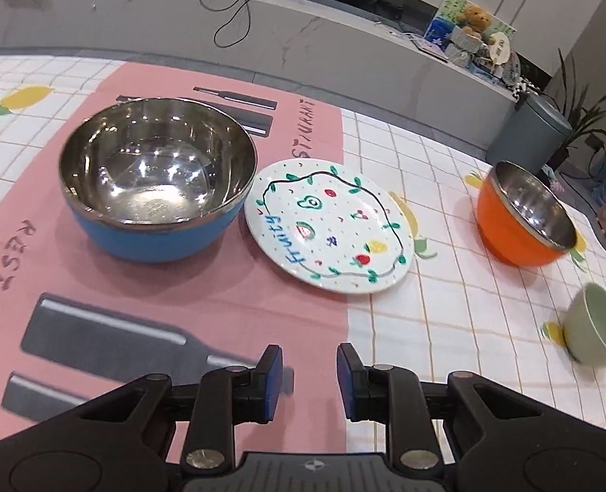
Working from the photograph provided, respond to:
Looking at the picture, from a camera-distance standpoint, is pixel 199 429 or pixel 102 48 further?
pixel 102 48

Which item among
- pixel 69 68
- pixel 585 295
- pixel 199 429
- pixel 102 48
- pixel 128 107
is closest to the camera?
pixel 199 429

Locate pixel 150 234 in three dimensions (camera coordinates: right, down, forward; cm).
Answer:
(-7.9, -0.6, 17.8)

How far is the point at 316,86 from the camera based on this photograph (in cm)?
138.5

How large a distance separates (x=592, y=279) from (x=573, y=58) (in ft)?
5.472

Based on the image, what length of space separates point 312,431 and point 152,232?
0.144 metres

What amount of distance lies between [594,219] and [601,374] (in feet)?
6.425

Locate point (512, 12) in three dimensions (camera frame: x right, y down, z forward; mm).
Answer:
(960, -1110, 1232)

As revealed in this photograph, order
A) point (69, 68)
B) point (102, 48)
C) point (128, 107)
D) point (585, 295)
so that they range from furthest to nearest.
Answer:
1. point (102, 48)
2. point (69, 68)
3. point (585, 295)
4. point (128, 107)

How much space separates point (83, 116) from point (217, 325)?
0.876 ft

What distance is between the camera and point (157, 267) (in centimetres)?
23.5

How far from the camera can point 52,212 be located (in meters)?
0.233

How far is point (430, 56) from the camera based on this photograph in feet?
4.140

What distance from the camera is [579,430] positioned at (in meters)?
0.053

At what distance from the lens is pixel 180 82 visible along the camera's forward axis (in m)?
0.388

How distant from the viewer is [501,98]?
134.2cm

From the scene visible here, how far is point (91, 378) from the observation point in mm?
175

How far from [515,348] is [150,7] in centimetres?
149.3

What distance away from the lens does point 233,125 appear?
0.243m

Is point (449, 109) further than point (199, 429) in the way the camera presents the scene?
Yes

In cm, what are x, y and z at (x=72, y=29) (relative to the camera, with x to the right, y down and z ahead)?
(-95.4, -90.9, 108.6)

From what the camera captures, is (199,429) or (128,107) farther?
(128,107)

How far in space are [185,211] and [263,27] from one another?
1249 mm
